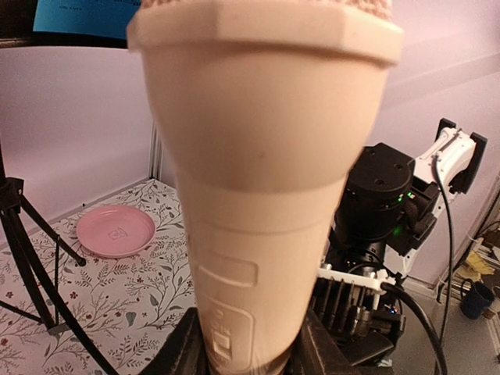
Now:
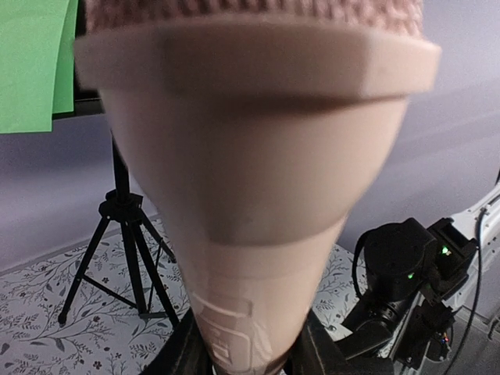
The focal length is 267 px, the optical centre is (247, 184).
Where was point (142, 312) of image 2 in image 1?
[50, 327]
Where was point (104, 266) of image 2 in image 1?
[7, 278]
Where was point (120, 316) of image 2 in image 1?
[29, 336]
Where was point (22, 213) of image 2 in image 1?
out of view
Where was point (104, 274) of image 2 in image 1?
[7, 288]
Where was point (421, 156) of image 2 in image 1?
hidden
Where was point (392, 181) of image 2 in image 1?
hidden
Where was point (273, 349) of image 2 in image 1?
moved
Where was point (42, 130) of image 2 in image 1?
out of view
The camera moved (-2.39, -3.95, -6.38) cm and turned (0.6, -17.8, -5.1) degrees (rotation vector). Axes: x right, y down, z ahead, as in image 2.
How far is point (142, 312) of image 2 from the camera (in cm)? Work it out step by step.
Same point in image 1: (50, 327)
Lens distortion: too large to triangulate
Depth ≈ 44.9 cm
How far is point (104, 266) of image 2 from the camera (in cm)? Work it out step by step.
Same point in image 1: (7, 278)
Lens distortion: too large to triangulate
Depth ≈ 56.1 cm
